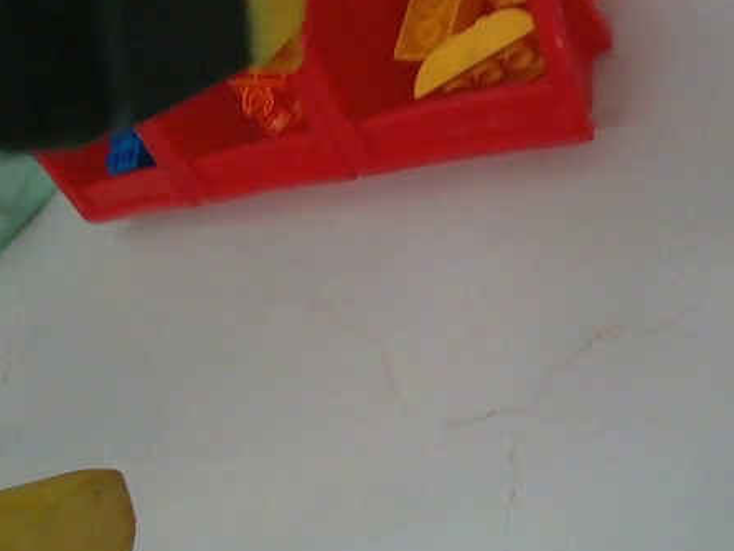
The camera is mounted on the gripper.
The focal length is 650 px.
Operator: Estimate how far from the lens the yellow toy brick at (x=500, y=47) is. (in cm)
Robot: Estimated at 28.0 centimeters.
